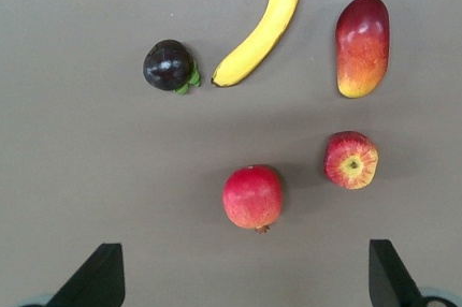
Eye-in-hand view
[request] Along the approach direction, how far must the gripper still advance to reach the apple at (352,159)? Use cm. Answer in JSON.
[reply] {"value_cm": 32.7}
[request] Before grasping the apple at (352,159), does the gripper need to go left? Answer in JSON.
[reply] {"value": false}
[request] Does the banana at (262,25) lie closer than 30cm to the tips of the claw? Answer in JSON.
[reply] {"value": false}
